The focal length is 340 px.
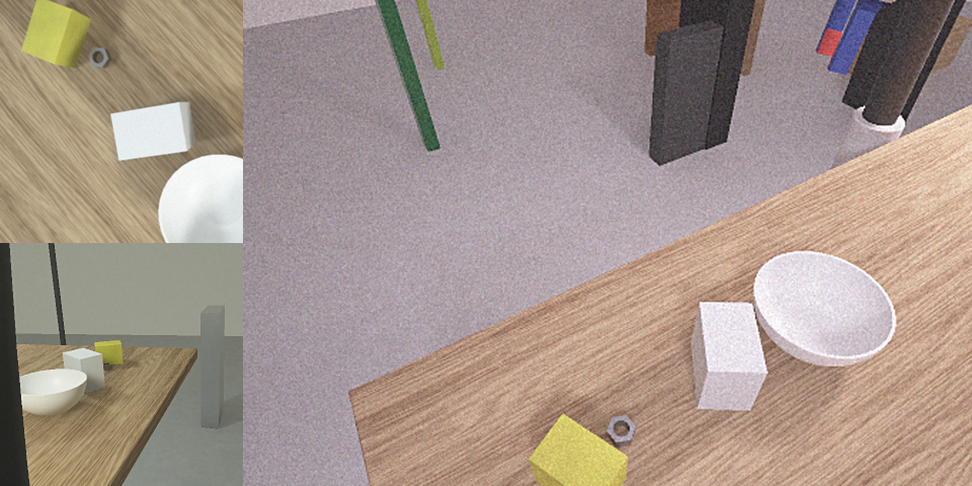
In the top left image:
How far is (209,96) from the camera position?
43.7 centimetres

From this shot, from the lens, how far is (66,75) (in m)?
0.51

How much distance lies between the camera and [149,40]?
46.0 cm

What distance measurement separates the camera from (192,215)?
44.6 centimetres

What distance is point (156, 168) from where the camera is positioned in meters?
0.47

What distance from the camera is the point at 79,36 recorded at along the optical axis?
475 mm

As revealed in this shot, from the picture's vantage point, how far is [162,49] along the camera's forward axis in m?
0.46

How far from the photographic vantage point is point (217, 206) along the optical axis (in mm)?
437

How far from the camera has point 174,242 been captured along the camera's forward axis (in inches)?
16.36
